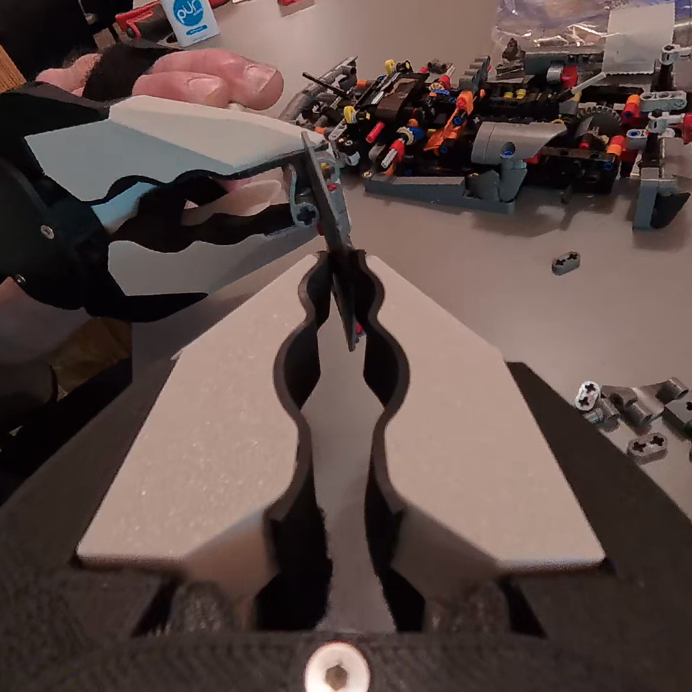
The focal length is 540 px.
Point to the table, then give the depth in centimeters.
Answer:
(501, 290), 28.7 centimeters

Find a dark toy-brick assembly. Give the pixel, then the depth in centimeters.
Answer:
(330, 214), 14.4 centimeters

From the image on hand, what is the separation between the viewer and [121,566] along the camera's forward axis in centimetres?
6.5

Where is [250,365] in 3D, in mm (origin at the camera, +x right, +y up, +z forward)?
(-16, -3, 93)

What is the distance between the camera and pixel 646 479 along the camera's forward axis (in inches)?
2.97

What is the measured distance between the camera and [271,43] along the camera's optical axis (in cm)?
56.1

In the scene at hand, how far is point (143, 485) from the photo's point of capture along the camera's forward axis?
2.88 inches

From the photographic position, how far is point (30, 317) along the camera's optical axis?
36.7cm

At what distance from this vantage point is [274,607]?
0.22 m

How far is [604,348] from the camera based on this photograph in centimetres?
25.3

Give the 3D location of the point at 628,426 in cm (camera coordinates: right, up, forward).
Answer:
(11.8, -3.3, 22.8)

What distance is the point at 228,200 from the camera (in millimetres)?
208

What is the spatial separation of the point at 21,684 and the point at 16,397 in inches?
21.73

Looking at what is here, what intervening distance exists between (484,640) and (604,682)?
0.01 metres
